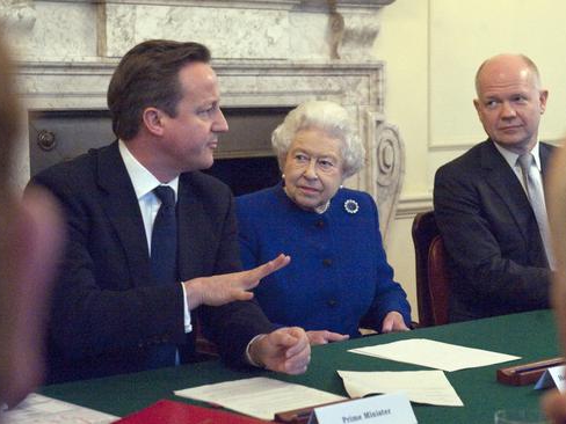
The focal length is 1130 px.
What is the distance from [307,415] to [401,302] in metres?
1.74

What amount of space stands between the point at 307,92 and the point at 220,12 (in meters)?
0.62

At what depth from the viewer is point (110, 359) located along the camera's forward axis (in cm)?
276

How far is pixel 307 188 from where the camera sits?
368 centimetres

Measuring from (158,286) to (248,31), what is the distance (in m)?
2.79

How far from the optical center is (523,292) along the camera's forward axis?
370 centimetres

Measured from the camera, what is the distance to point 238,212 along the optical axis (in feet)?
12.0

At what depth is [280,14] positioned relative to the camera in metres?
5.40

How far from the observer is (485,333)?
2982 millimetres

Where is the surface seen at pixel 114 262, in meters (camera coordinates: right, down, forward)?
(-0.42, 0.13, 2.85)

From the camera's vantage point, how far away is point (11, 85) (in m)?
0.49

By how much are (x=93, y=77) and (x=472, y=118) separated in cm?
225

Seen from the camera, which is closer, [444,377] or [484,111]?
[444,377]

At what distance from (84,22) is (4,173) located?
4.53 m

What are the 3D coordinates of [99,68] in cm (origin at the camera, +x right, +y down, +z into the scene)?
(-78, -61, 484)

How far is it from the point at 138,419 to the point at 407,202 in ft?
13.6

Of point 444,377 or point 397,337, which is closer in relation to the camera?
point 444,377

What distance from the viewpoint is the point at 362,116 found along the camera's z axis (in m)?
5.69

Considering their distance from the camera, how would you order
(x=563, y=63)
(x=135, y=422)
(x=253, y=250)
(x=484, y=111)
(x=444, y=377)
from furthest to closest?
1. (x=563, y=63)
2. (x=484, y=111)
3. (x=253, y=250)
4. (x=444, y=377)
5. (x=135, y=422)

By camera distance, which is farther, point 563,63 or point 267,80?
point 563,63

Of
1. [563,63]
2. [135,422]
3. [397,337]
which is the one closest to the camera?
[135,422]

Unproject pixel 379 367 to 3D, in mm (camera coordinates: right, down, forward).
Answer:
(219, 353, 2563)

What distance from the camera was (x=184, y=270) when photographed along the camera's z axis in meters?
2.95
